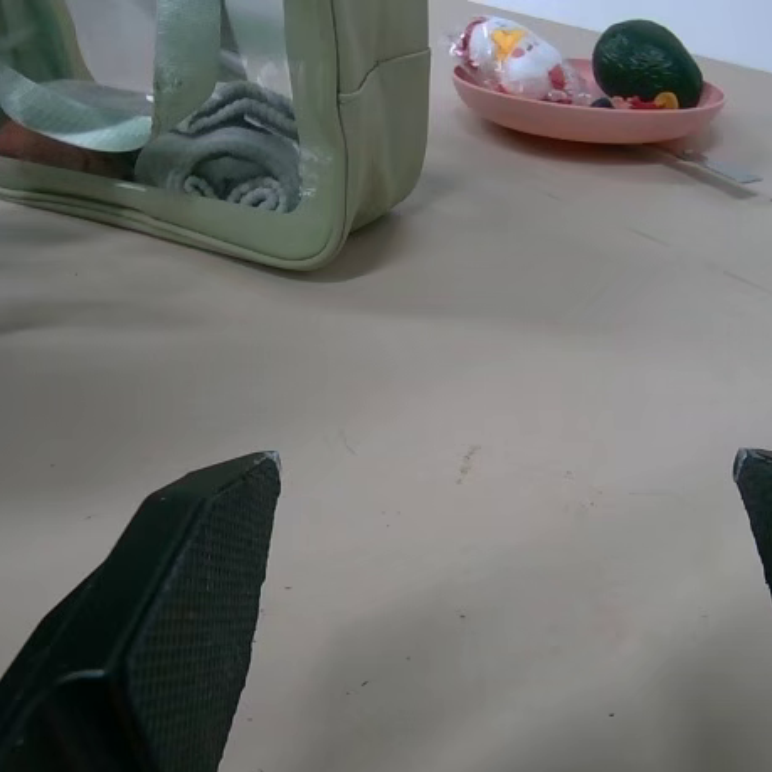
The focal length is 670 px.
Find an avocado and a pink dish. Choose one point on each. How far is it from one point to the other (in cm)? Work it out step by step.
Avocado: at (643, 63), depth: about 48.6 cm
Pink dish: at (582, 125), depth: about 41.5 cm
Gap in the image plane: about 9.6 cm
Depth gap = 48.6 - 41.5 = 7.1 cm
Total distance = sqrt(gap in the image plane^2 + depth gap^2) = sqrt(9.6^2 + 7.1^2) = 11.9 cm
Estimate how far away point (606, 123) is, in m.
0.414
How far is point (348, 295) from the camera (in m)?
0.288
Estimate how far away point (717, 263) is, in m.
0.324
